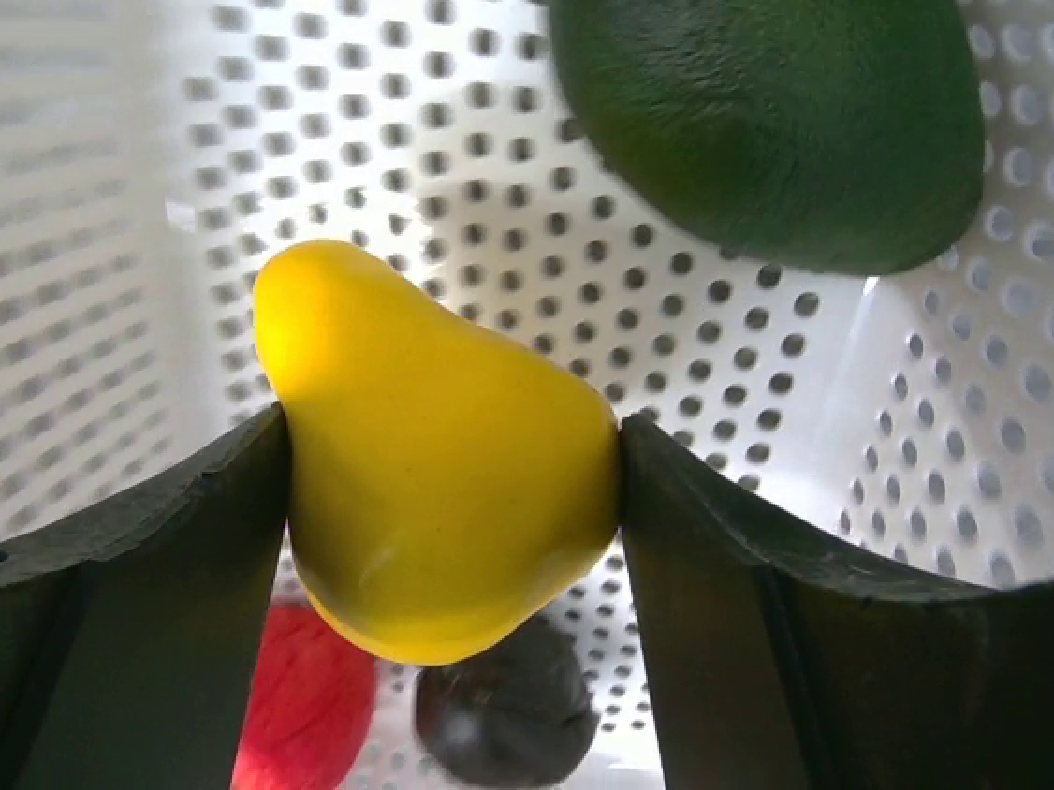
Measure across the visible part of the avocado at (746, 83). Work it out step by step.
True size ≈ 6.9 cm
Edges: (558, 83), (976, 83)
Size in the image = 976 − 558 = 418 px
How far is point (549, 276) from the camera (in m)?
0.195
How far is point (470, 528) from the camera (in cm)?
11.5
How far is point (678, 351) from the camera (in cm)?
19.7
